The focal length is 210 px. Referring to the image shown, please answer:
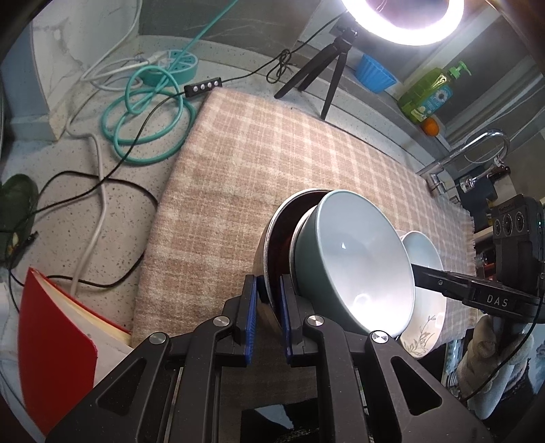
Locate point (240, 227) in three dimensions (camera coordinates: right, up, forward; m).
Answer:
(-0.029, -0.001, 0.211)

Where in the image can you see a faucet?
[461, 150]

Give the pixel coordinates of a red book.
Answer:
(58, 341)

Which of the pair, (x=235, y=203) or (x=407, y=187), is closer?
(x=235, y=203)

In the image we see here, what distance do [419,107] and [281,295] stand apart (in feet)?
2.090

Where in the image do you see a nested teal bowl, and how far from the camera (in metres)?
(354,259), 0.141 metres

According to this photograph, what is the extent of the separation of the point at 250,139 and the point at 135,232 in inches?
7.07

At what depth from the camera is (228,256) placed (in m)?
0.197

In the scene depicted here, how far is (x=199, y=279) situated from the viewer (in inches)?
7.02

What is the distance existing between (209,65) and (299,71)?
0.195 meters

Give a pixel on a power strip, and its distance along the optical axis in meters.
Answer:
[177, 65], 0.268 meters

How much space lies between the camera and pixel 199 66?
326mm

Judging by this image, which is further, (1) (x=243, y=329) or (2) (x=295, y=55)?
(2) (x=295, y=55)

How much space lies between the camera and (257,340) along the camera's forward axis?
0.589ft

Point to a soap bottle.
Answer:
(429, 92)

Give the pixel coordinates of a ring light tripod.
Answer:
[335,80]

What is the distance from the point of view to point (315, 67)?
0.296m

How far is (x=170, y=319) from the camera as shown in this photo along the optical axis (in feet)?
0.507

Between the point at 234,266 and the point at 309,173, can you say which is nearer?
the point at 234,266

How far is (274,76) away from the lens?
386 mm

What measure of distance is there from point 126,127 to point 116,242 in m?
0.170

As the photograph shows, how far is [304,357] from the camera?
0.064 meters

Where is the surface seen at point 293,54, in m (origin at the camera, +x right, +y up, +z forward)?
(0.053, 0.372, 0.340)
